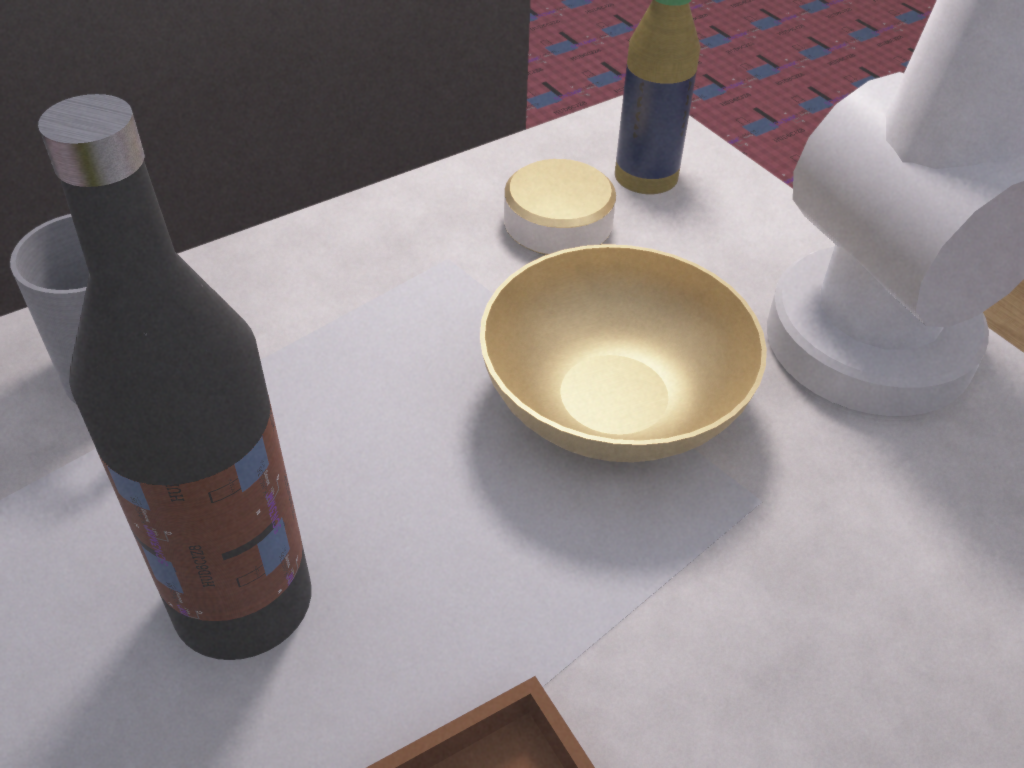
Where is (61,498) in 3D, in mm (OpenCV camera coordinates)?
(-267, 68, 600)

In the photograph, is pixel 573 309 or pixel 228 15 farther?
pixel 228 15

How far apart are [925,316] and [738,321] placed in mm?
113

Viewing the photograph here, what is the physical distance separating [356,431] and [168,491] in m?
0.22

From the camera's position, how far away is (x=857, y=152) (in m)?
0.59

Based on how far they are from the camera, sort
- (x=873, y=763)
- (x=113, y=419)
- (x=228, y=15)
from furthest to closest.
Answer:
(x=228, y=15)
(x=873, y=763)
(x=113, y=419)

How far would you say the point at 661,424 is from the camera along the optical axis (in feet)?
2.11

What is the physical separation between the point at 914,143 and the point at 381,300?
364 mm

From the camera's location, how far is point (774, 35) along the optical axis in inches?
95.13

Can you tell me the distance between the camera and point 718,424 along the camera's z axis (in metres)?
0.57

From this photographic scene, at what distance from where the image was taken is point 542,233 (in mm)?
746

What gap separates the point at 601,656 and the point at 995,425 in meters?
0.31

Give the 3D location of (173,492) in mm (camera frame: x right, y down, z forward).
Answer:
(-142, 46, 425)

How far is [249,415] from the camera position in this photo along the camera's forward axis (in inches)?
16.72

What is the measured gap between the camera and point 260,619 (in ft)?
1.68

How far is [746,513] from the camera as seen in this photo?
23.74 inches

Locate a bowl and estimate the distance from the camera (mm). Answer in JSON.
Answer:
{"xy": [622, 351], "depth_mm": 688}

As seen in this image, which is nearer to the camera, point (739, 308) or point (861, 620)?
point (861, 620)
